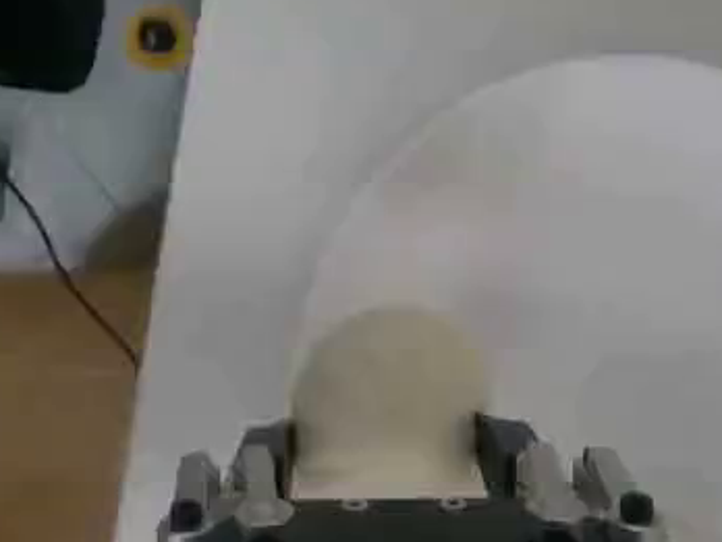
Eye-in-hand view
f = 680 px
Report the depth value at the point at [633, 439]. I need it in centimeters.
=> 30.7 centimeters
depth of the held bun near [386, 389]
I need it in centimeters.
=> 19.5 centimeters
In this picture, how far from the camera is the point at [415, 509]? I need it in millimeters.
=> 132 millimeters
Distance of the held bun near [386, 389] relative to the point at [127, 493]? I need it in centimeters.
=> 16.6 centimeters
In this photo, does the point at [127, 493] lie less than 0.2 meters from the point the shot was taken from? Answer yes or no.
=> No
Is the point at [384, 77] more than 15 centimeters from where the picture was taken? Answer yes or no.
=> Yes
